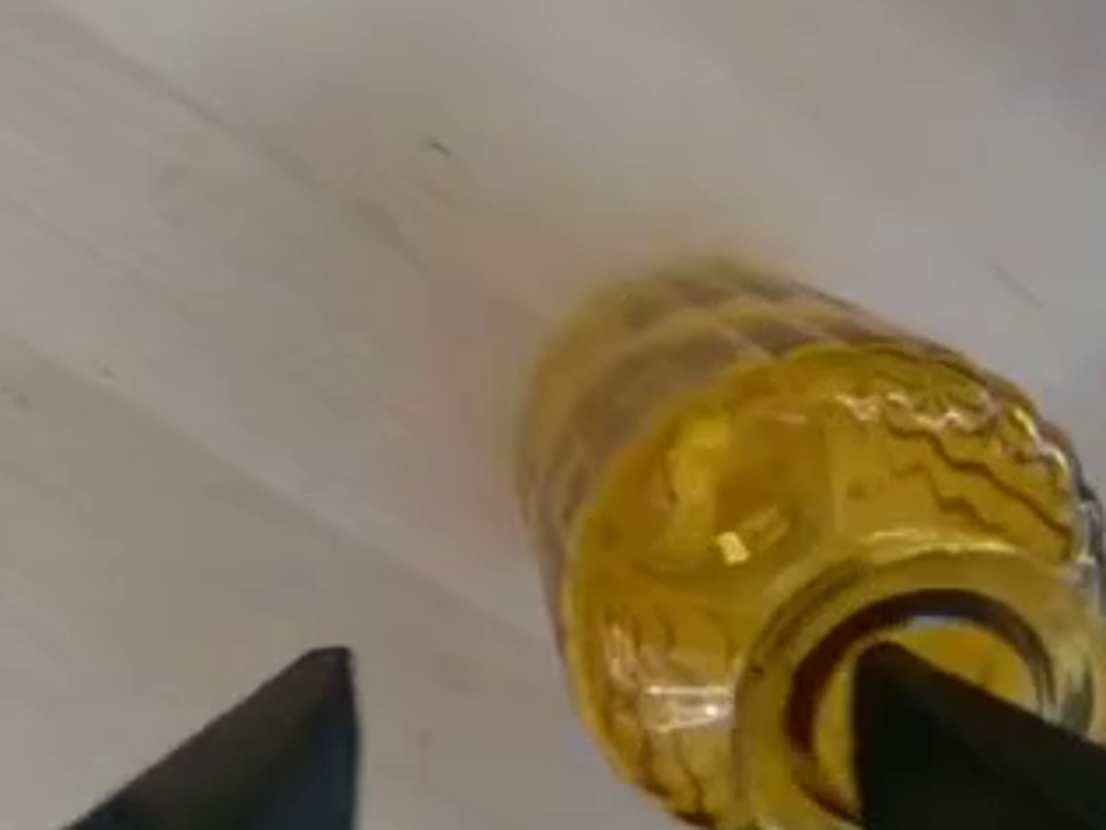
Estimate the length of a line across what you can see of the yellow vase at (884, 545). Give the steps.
Actual span ~ 5.5 cm
Opposite edges: (561, 632), (1085, 492)
Span in pixels = sqrt((1085 - 561)**2 + (632 - 492)**2) = 542 px
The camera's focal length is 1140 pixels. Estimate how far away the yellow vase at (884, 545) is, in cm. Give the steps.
Depth = focal length * actual span / span in pixels = 1140 * 5.5 / 542 = 11.6 cm
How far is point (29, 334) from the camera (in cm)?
17.6
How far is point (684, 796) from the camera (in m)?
0.115
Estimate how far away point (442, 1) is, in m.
0.163
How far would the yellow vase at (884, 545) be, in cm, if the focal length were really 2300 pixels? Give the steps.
Depth = focal length * actual span / span in pixels = 2300 * 5.5 / 542 = 23.3 cm
